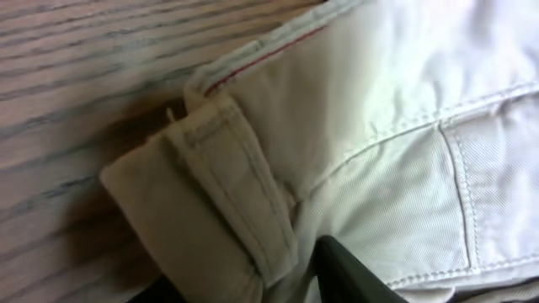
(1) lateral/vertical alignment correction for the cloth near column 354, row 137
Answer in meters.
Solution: Adjust 0.033m to the right and 0.033m up.
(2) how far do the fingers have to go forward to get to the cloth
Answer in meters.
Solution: 0.023m or so.
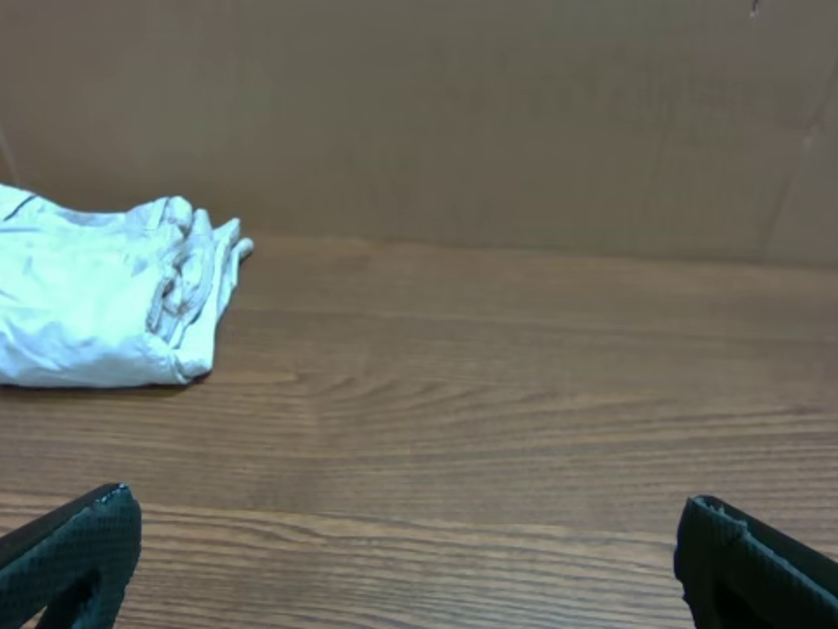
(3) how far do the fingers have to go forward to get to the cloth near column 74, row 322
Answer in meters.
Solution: 0.240m or so.
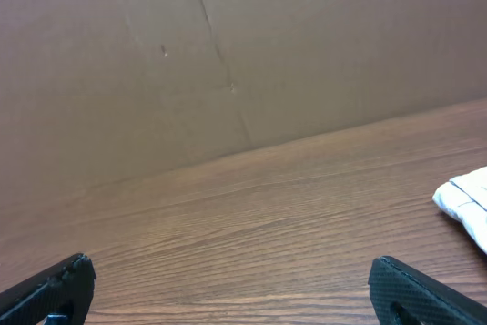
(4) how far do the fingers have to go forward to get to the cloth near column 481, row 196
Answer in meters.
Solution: 0.170m or so.
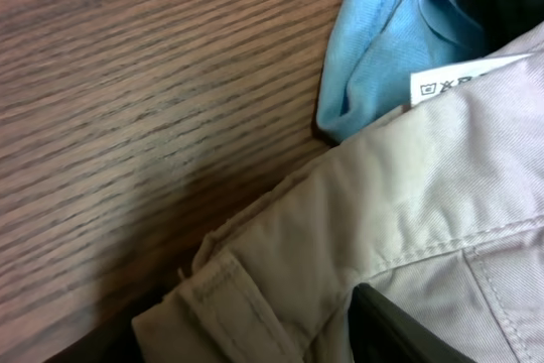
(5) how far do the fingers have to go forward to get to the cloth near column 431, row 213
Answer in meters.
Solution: 0.020m or so.
